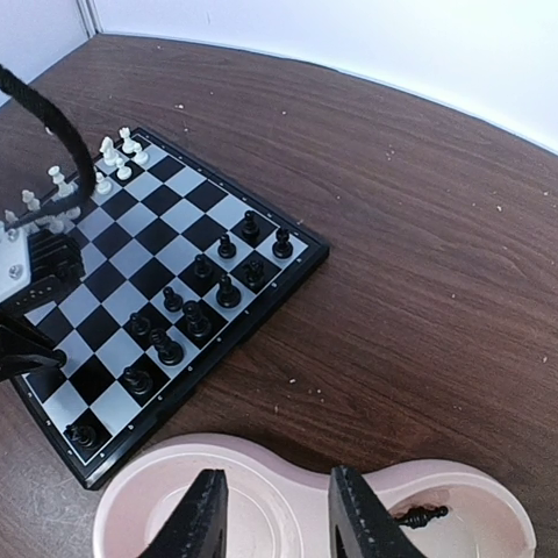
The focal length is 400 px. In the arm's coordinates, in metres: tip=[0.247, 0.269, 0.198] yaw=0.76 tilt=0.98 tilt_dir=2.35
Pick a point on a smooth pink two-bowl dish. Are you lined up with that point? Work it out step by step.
Smooth pink two-bowl dish: pixel (278, 502)
Going straight down, the gripper lands at: (288, 495)
Offset right in the picture ≈ -0.007 m
Offset up in the picture ≈ -0.004 m
Picture right, in the arm's axes = (cos(yaw), sin(yaw)) = (cos(0.76), sin(0.76)) = (0.725, 0.689)
Picture up, in the arm's axes = (-sin(yaw), cos(yaw)) = (-0.689, 0.725)
Move = offset right × picture right + offset up × picture up = -0.007 × (0.725, 0.689) + (-0.004) × (-0.689, 0.725) = (-0.002, -0.008) m
New position = tip + move = (0.247, 0.269) + (-0.002, -0.008) = (0.245, 0.261) m
Length of the move = √((-0.002)² + (-0.008)²) = 0.008 m
Lined up (within 0.02 m)? 0.008 < 0.02, so yes
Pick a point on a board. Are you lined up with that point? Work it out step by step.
Board: pixel (141, 233)
Going straight down, the gripper lands at: (288, 495)
Offset right in the picture ≈ -0.130 m
Offset up in the picture ≈ 0.220 m
Picture right, in the arm's axes = (cos(yaw), sin(yaw)) = (cos(0.76), sin(0.76)) = (0.725, 0.689)
Picture up, in the arm's axes = (-sin(yaw), cos(yaw)) = (-0.689, 0.725)
Move = offset right × picture right + offset up × picture up = -0.130 × (0.725, 0.689) + 0.220 × (-0.689, 0.725) = (-0.246, 0.070) m
New position = tip + move = (0.247, 0.269) + (-0.246, 0.070) = (0.001, 0.339) m
Length of the move = √((-0.246)² + 0.070²) = 0.256 m
Lined up (within 0.02 m)? 0.256 ≥ 0.02, so no
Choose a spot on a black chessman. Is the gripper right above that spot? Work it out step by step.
Black chessman: pixel (169, 349)
Going straight down, the gripper lands at: (288, 495)
Offset right in the picture ≈ -0.082 m
Offset up in the picture ≈ 0.098 m
Picture right, in the arm's axes = (cos(yaw), sin(yaw)) = (cos(0.76), sin(0.76)) = (0.725, 0.689)
Picture up, in the arm's axes = (-sin(yaw), cos(yaw)) = (-0.689, 0.725)
Move = offset right × picture right + offset up × picture up = -0.082 × (0.725, 0.689) + 0.098 × (-0.689, 0.725) = (-0.127, 0.015) m
New position = tip + move = (0.247, 0.269) + (-0.127, 0.015) = (0.120, 0.284) m
Length of the move = √((-0.127)² + 0.015²) = 0.128 m
Lined up (within 0.02 m)? 0.128 ≥ 0.02, so no
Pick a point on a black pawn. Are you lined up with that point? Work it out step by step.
Black pawn: pixel (283, 249)
Going straight down, the gripper lands at: (288, 495)
Offset right in the picture ≈ 0.000 m
Offset up in the picture ≈ 0.195 m
Picture right, in the arm's axes = (cos(yaw), sin(yaw)) = (cos(0.76), sin(0.76)) = (0.725, 0.689)
Picture up, in the arm's axes = (-sin(yaw), cos(yaw)) = (-0.689, 0.725)
Move = offset right × picture right + offset up × picture up = 0.000 × (0.725, 0.689) + 0.195 × (-0.689, 0.725) = (-0.134, 0.141) m
New position = tip + move = (0.247, 0.269) + (-0.134, 0.141) = (0.113, 0.410) m
Length of the move = √((-0.134)² + 0.141²) = 0.195 m
Lined up (within 0.02 m)? 0.195 ≥ 0.02, so no
